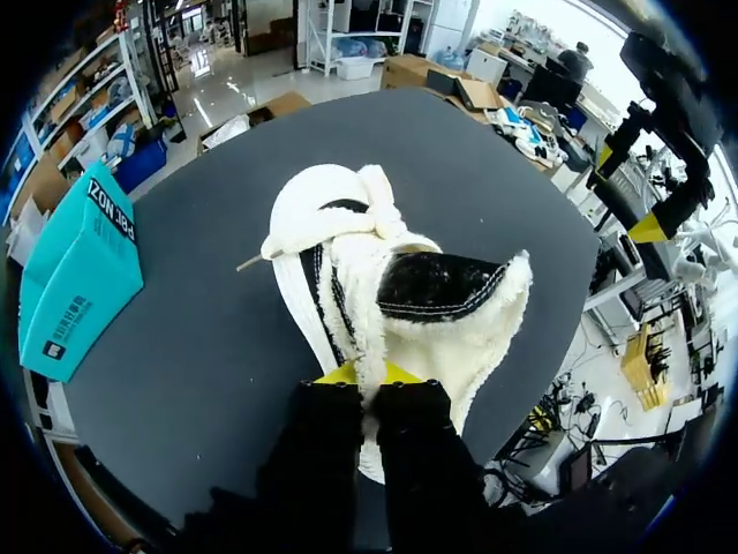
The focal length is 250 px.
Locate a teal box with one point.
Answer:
(81, 271)

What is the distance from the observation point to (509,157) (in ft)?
1.504

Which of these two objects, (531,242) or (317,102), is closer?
(531,242)

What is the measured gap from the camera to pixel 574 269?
33.6 cm

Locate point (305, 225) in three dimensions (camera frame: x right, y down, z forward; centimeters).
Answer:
(-3.5, -2.4, 12.4)

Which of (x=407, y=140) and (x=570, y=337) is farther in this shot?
(x=407, y=140)

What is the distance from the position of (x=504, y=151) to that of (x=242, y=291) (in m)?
0.596

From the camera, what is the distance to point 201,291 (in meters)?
0.254

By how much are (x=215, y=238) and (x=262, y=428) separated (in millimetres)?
252

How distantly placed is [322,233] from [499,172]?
1.485ft

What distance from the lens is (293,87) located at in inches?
78.86

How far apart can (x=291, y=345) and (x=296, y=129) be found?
40.0 cm

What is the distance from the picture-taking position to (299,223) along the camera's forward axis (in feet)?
0.410

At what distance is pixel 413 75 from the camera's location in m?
1.181

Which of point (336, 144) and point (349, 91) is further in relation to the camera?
point (349, 91)

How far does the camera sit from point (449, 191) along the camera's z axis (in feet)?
1.208

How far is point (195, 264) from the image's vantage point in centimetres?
26.8

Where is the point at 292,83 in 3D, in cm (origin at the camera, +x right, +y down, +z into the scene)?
(-89.3, -211.4, 205.2)
